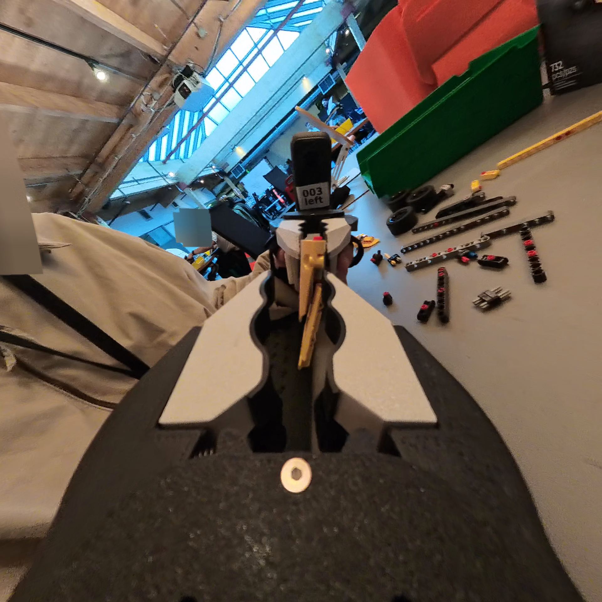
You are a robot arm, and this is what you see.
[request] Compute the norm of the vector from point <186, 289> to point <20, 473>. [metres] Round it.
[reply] 0.24 metres.
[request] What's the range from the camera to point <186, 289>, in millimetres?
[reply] 377 millimetres.
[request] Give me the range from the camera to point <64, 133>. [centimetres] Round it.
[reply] 378 centimetres.
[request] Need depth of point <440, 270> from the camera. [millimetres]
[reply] 260 millimetres.
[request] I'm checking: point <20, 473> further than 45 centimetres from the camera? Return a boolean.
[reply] False
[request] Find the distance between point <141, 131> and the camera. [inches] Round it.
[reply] 167 inches.
